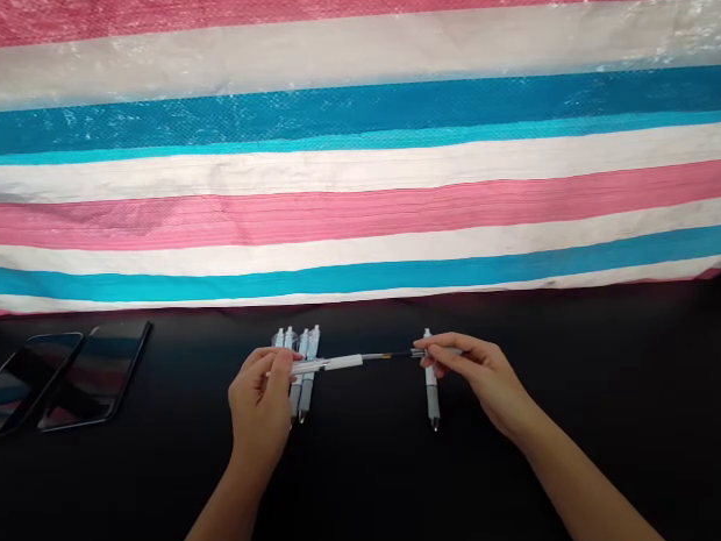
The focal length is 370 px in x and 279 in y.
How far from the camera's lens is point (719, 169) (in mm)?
377

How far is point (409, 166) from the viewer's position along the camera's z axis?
32.1 centimetres

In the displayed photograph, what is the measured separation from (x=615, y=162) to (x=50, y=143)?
521mm

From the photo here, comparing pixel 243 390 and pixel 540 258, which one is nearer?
pixel 243 390

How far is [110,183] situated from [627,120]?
0.490 meters

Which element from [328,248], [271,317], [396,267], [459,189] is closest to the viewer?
[459,189]

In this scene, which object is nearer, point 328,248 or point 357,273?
point 328,248

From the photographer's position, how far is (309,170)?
32.4 cm

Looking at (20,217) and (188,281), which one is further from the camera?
(188,281)

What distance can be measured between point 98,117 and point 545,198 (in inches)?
16.74

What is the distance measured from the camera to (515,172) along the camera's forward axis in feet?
1.112

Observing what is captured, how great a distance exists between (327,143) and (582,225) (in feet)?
1.014

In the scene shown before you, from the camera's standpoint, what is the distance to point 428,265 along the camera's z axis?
447mm

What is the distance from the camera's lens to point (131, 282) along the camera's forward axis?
0.459 metres

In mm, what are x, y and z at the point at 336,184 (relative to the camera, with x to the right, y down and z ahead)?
(-23, -108, 337)

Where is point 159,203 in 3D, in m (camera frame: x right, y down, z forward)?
(-0.205, -0.089, 0.357)

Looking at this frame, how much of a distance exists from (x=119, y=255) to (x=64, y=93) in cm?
22.0

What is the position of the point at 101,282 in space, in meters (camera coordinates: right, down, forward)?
(-0.327, 0.020, 0.465)

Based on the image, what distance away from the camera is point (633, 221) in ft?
1.401

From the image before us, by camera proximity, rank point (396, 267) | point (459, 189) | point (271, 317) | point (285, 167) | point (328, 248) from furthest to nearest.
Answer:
point (271, 317)
point (396, 267)
point (328, 248)
point (459, 189)
point (285, 167)

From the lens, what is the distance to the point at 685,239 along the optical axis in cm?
49.0

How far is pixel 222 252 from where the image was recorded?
1.298 feet

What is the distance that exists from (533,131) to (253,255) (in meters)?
0.318
